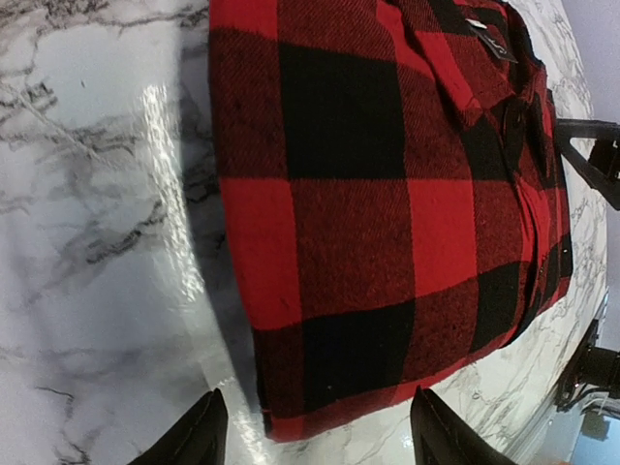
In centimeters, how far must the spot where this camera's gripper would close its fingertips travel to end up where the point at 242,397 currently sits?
4.2

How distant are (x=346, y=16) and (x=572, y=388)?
533 millimetres

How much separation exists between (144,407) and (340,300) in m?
0.085

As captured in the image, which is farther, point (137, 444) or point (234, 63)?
point (137, 444)

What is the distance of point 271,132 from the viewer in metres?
0.080

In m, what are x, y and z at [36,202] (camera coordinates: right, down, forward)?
(-0.092, -0.012, 0.080)

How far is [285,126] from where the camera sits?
81 mm

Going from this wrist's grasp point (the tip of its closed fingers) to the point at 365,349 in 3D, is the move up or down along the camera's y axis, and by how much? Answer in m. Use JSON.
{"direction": "up", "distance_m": 0.019}

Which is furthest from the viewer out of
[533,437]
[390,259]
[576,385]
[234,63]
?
[576,385]

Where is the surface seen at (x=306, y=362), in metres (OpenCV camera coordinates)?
(-0.003, 0.036, 0.090)

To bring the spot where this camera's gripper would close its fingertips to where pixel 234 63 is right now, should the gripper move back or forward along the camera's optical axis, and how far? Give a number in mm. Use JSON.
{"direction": "back", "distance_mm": 18}

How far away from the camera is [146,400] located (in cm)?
10.0

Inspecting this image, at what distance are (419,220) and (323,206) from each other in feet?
0.112

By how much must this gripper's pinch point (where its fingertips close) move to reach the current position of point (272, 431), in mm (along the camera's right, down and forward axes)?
(-16, 11, 3)

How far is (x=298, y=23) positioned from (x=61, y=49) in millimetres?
85

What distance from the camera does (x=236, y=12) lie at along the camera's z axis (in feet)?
0.240

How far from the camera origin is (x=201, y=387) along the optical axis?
11.0 cm

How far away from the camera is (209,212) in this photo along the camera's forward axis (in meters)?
0.111

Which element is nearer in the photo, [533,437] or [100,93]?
[100,93]

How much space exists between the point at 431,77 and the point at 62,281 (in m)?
0.147

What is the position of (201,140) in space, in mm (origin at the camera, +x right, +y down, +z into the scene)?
(-41, -35, 107)

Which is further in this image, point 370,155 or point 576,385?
point 576,385

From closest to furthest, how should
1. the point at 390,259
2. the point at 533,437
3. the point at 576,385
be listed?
the point at 390,259, the point at 533,437, the point at 576,385

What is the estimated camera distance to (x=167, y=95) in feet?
0.327

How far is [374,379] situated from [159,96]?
0.121m

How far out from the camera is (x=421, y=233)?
10.0cm

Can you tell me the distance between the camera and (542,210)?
0.488 ft
